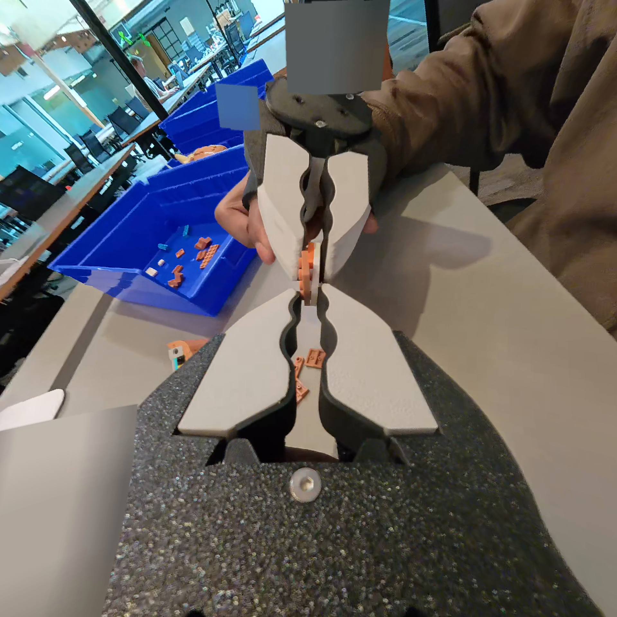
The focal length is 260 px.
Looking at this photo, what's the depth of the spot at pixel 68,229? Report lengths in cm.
It's 175.6 centimetres away.
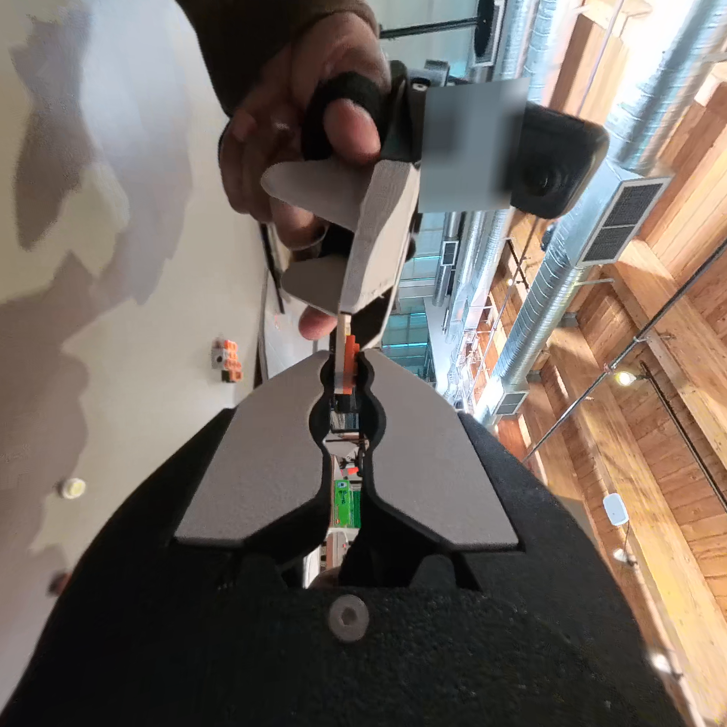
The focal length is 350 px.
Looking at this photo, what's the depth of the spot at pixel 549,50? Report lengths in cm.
It's 370.5 centimetres away.
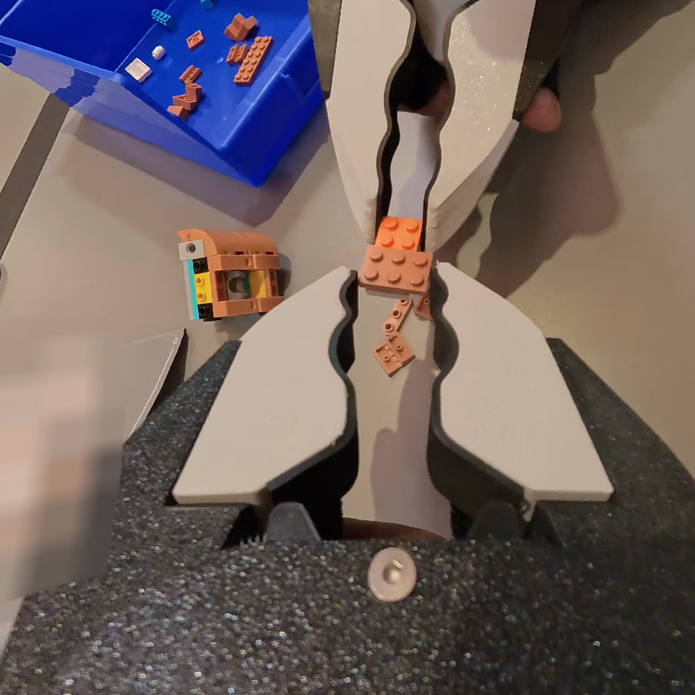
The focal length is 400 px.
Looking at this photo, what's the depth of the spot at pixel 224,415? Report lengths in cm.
It's 8.1 centimetres away.
